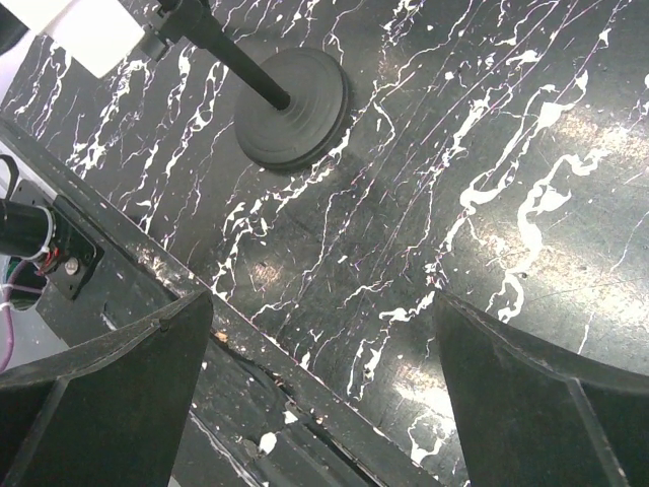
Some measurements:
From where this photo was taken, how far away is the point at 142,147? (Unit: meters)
The depth is 0.44 m.
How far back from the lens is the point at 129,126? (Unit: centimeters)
Its depth is about 46 cm.
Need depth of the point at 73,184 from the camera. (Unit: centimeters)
The depth is 49 cm.
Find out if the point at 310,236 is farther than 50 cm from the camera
No.
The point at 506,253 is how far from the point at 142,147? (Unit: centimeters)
Somewhere around 39 cm.
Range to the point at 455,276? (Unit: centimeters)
28 cm, roughly.
